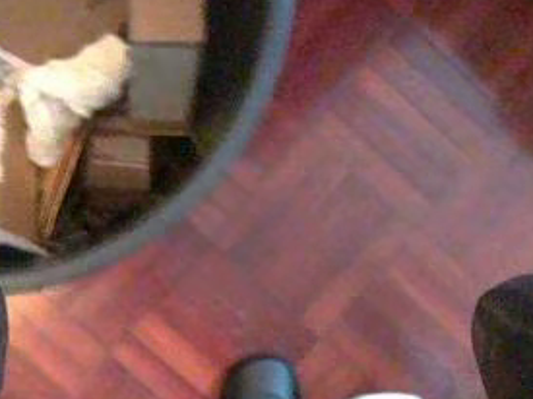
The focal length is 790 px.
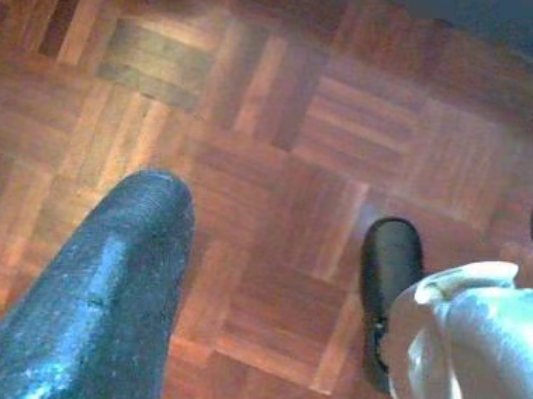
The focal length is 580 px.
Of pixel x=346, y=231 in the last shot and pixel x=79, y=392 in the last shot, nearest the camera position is pixel x=79, y=392 in the last shot.
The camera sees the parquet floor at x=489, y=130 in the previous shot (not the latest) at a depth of 68.8 centimetres.
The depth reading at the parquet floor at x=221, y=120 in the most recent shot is 67.8 centimetres.
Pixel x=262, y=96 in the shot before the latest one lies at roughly 37.6 centimetres from the camera.
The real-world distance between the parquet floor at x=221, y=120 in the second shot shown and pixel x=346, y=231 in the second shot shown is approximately 20.0 centimetres.
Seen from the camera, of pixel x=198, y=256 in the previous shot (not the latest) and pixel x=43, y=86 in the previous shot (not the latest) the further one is pixel x=198, y=256 in the previous shot (not the latest).
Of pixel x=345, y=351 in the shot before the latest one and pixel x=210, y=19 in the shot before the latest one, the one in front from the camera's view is pixel x=210, y=19 in the shot before the latest one.
